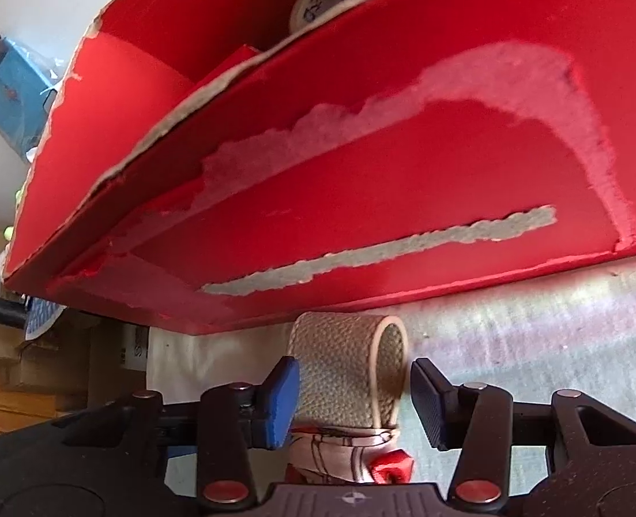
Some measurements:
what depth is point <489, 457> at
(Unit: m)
roughly 0.062m
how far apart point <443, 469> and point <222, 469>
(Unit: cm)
roughly 11.4cm
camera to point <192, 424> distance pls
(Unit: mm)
roughly 90mm
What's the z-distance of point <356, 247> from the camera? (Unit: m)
roughly 0.114m
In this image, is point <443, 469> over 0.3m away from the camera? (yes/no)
no
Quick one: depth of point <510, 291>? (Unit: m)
roughly 0.146m
